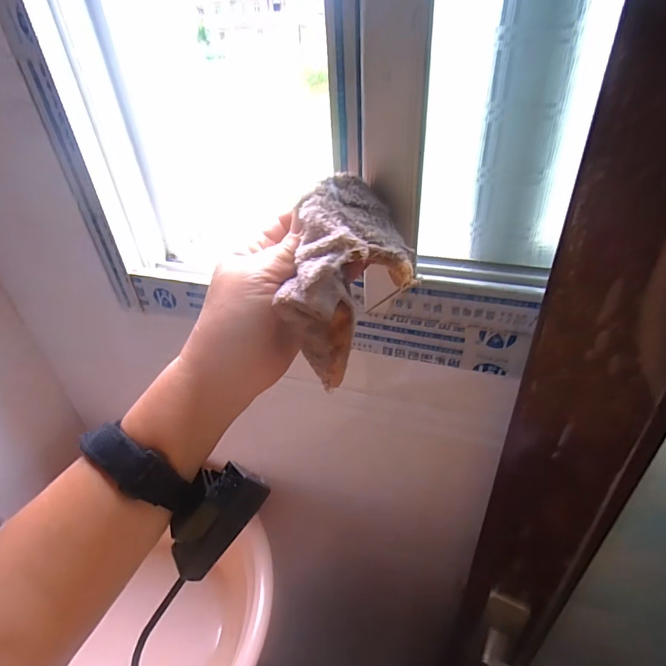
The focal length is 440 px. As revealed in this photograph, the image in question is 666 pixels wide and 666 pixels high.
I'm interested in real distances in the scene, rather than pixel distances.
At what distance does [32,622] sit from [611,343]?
34.4 centimetres

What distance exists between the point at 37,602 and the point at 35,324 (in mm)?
483

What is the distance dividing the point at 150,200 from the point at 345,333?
332mm

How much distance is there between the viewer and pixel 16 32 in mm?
338

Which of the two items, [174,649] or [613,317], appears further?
[174,649]

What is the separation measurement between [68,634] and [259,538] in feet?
0.992

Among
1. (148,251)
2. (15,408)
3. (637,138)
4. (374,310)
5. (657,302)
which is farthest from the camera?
(15,408)

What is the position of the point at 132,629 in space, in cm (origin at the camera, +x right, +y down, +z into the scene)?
(-27.9, 41.3, 60.6)

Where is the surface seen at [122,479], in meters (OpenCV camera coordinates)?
(-0.121, 0.085, 0.251)

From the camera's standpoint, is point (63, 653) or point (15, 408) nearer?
point (63, 653)

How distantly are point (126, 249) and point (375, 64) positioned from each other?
329 millimetres

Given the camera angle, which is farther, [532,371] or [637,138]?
[532,371]

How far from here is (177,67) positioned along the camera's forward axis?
45.5 cm

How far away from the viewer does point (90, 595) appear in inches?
9.93

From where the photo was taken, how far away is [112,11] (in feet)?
1.298

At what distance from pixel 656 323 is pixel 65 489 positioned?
330mm

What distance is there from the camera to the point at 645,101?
0.174m

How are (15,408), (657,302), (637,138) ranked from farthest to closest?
(15,408)
(657,302)
(637,138)

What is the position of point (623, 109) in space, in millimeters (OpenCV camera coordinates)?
(119, -92, 179)

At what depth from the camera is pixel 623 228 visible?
0.660 feet

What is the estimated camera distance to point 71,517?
0.795 ft

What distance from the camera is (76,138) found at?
0.382 metres

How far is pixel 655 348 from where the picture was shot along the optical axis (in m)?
0.224
